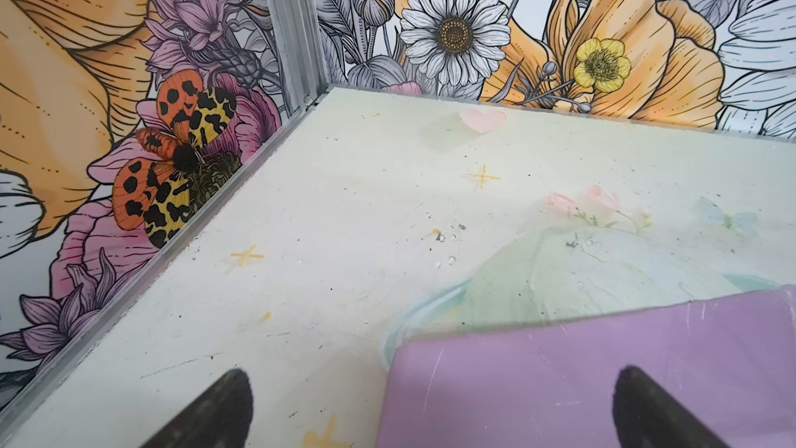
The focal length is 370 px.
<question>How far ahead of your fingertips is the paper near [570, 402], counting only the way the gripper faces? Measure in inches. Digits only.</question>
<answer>2.4</answer>
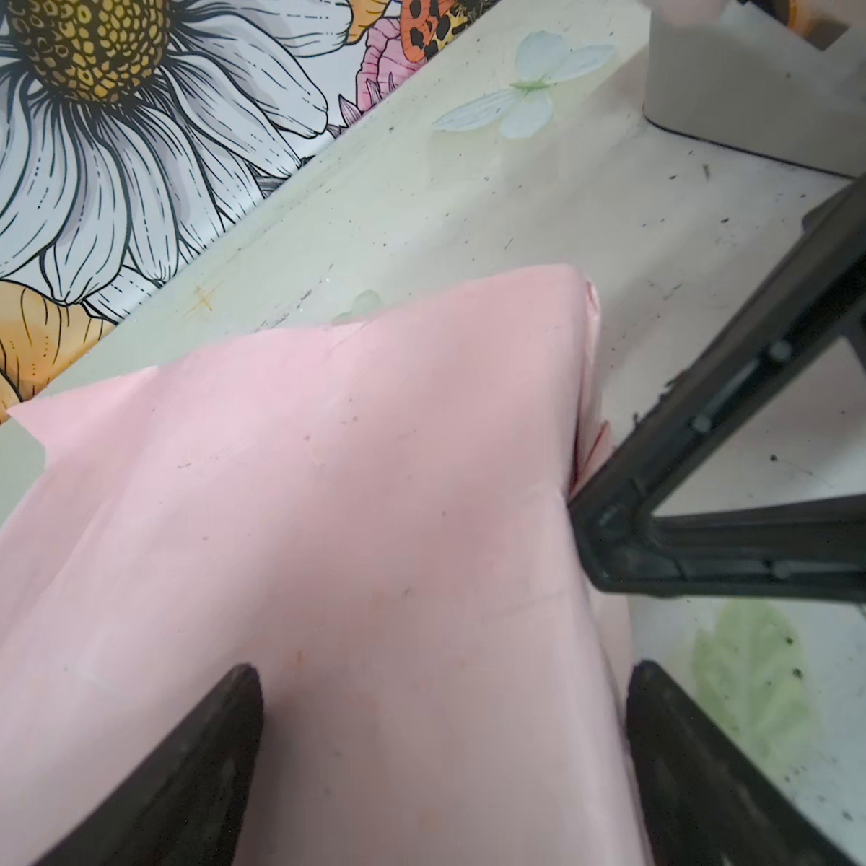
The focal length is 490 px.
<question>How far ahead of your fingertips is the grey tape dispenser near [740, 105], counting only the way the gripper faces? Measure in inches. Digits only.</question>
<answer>7.3</answer>
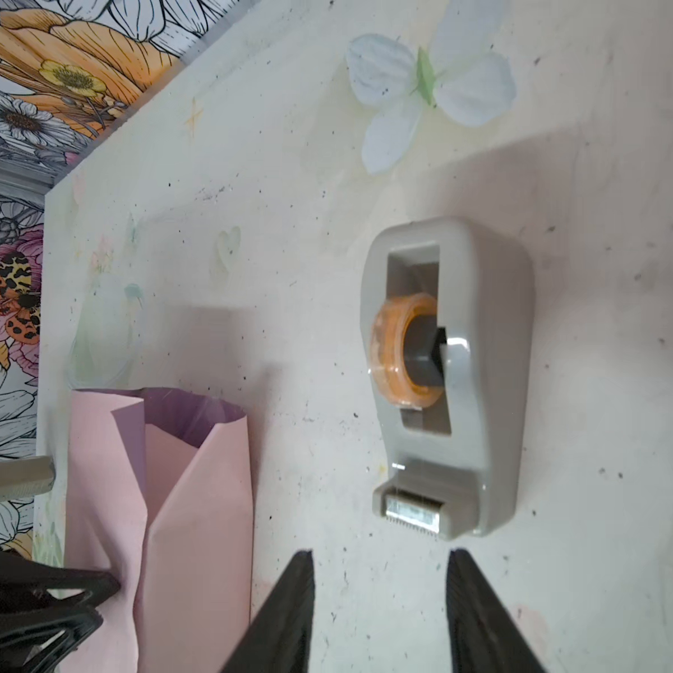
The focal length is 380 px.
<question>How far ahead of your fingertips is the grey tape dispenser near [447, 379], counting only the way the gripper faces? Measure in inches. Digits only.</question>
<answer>2.2</answer>
